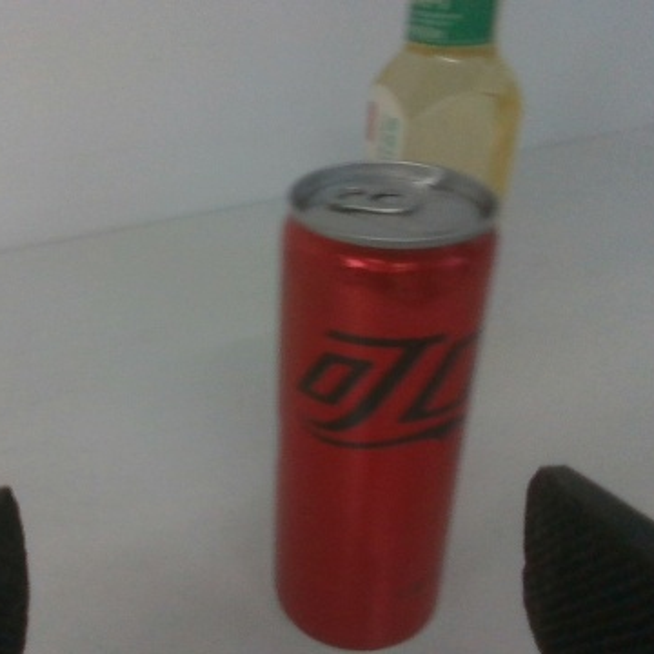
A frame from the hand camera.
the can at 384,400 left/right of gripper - Right.
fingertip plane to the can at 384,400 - 96 millimetres.
